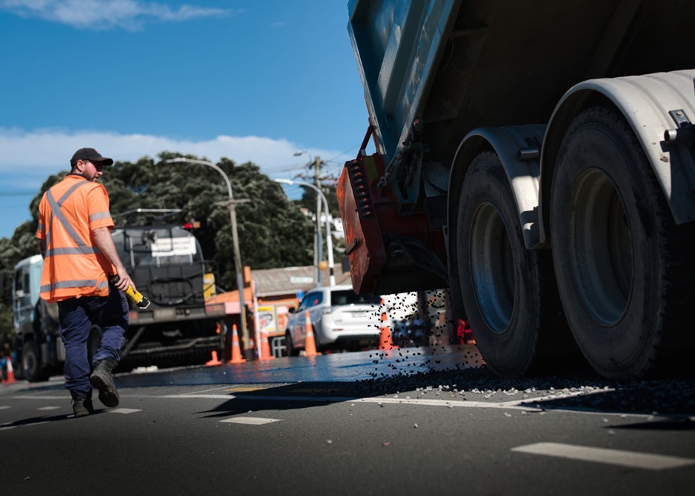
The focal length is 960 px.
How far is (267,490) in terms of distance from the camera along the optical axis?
3254mm

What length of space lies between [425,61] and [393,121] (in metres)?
0.99

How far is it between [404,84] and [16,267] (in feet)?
58.0

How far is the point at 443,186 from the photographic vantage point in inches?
257

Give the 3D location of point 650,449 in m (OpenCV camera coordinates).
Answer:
(0.92, 0.61, 2.89)

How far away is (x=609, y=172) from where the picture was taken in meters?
4.19

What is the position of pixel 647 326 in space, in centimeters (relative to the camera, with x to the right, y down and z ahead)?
(126, 33, 400)

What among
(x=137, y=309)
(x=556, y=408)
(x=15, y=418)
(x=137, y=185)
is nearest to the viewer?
(x=556, y=408)

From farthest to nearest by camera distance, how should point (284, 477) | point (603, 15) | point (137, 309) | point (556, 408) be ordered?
point (137, 309) > point (603, 15) > point (556, 408) > point (284, 477)

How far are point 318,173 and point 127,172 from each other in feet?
73.8

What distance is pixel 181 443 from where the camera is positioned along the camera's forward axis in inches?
189

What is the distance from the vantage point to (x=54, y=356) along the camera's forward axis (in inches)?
771

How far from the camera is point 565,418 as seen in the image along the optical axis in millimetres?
3768

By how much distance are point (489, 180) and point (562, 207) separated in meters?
0.84

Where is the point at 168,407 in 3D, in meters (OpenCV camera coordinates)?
(-1.35, 1.20, 7.18)

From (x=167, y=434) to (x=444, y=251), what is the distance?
7.91 ft

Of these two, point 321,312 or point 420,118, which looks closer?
point 420,118

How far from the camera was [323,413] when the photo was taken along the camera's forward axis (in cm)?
528

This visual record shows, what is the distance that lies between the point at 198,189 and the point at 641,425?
5527cm

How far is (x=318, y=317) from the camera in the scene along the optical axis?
18906 millimetres

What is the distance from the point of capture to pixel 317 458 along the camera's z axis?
3752 millimetres

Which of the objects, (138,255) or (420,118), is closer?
(420,118)
